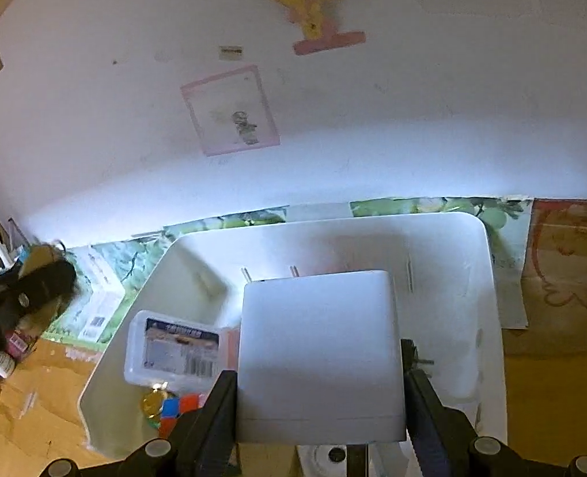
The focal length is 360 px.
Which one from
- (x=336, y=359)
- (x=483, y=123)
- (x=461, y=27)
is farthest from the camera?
(x=483, y=123)

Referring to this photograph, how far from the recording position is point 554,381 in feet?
0.69

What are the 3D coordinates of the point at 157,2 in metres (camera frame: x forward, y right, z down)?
(0.223, -0.111, -0.191)

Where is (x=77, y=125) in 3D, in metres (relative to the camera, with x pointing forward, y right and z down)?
(0.321, -0.234, -0.129)

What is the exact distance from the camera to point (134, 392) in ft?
0.95

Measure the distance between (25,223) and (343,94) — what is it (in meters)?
0.55

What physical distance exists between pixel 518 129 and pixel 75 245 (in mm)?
554

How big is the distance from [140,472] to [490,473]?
0.08 m

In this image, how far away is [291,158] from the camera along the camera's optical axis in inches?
11.42

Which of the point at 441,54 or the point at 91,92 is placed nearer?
the point at 441,54

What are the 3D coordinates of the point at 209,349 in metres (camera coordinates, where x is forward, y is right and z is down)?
(0.292, -0.074, 0.095)

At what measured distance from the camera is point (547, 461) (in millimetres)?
166

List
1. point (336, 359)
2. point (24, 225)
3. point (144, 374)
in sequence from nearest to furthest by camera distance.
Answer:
point (336, 359) < point (144, 374) < point (24, 225)

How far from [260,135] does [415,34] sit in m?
0.14

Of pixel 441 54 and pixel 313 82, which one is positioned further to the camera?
pixel 313 82

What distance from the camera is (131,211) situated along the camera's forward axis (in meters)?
0.39

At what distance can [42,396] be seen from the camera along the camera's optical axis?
1.252 ft

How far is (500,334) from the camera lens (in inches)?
6.93

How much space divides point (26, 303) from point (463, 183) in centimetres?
29.6

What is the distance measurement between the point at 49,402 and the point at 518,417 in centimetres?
54.6

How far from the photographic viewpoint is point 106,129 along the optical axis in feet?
1.04

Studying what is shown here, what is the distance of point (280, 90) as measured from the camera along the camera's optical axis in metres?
0.25

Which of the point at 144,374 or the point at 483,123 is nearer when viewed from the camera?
the point at 483,123
